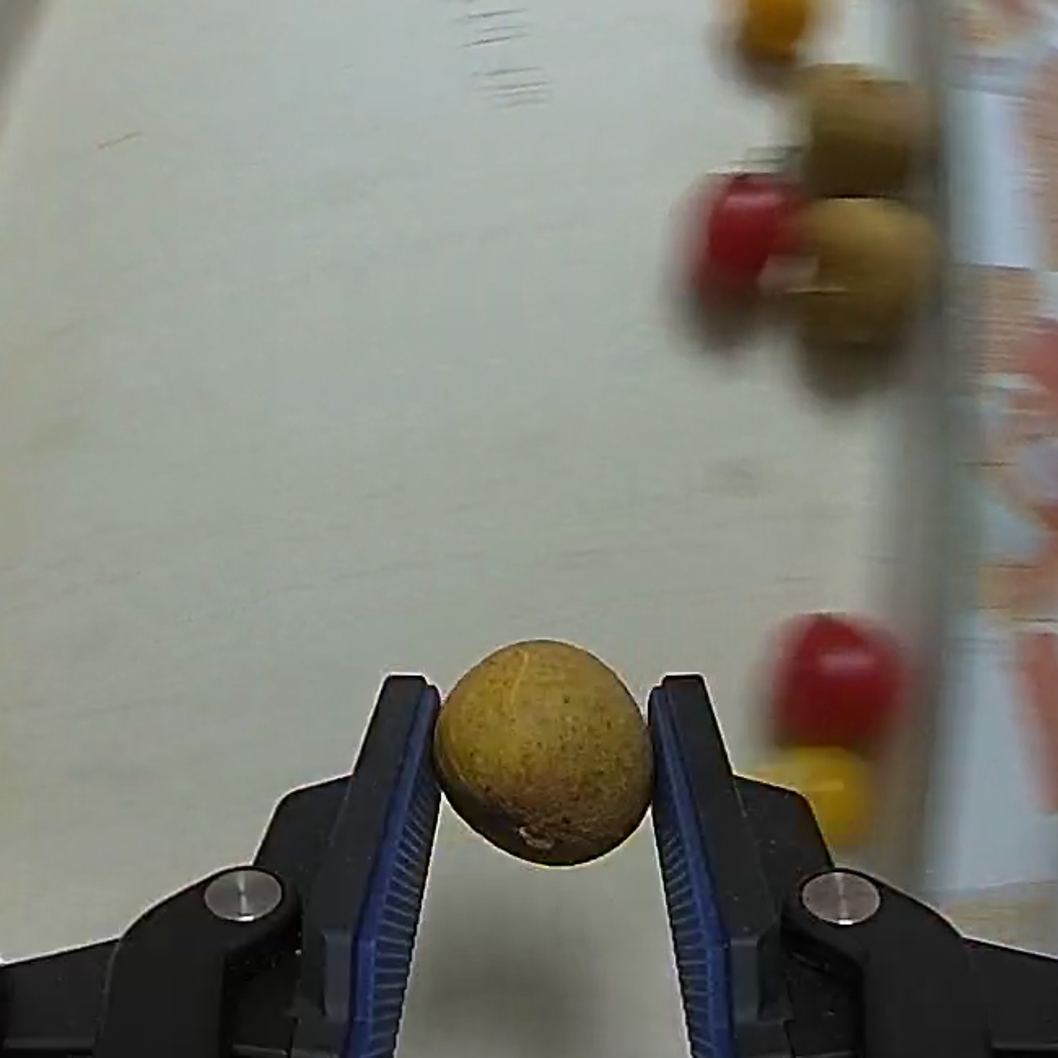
Prompt: With an aperture of 4 cm, is the gripper wide enough for the dull yellow round fruit at (539, 734)?
Options: No | Yes
Response: Yes

Prompt: Which way must the dull yellow round fruit at (539, 734) move to reach the red tomato at (839, 690), left or right?
Options: right | left
Response: right

Prompt: Measured from the camera, is the dull yellow round fruit at (539, 734) farther or closer than the red tomato at (839, 690)?
Options: farther | closer
Response: closer

